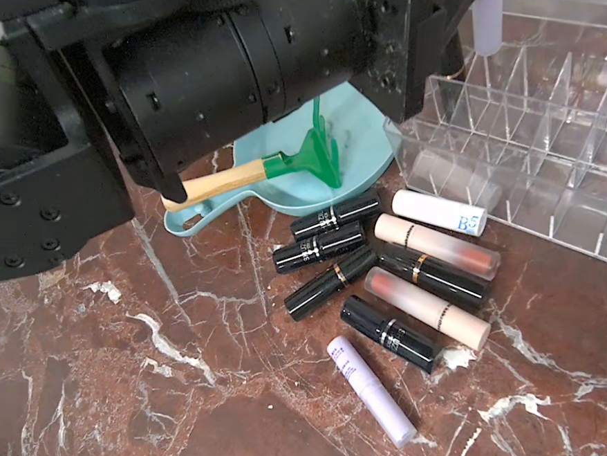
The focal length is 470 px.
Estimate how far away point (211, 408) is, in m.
0.373
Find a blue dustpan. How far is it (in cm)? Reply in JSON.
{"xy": [295, 194], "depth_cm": 41.1}
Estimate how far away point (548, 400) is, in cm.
28.7
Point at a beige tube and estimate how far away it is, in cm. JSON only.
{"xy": [428, 308], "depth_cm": 31.8}
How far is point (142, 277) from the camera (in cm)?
45.1
